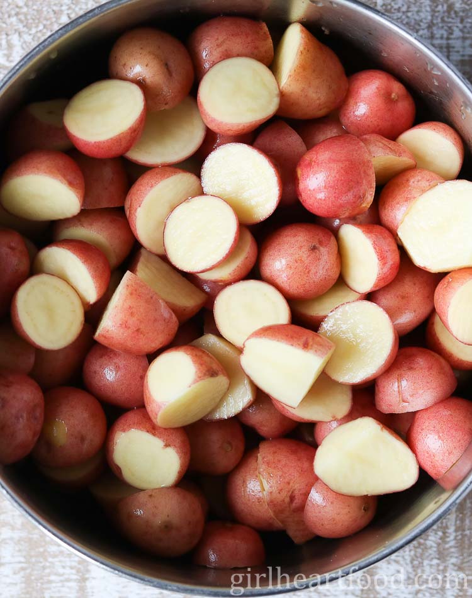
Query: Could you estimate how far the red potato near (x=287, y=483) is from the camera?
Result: approx. 436 millimetres
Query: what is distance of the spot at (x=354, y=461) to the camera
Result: approx. 421 millimetres
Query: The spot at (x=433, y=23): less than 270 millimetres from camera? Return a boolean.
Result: false
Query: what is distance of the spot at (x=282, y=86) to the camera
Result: approx. 438 millimetres
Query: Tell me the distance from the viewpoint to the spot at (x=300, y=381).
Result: approx. 414 millimetres
